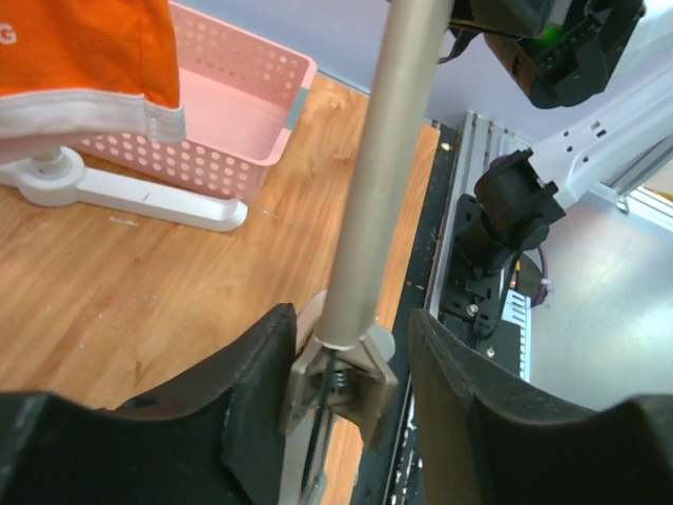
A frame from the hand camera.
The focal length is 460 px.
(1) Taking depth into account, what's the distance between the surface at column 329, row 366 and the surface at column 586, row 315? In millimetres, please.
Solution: 567
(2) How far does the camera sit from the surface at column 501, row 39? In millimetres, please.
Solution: 285
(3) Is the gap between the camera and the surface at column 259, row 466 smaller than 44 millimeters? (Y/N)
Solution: N
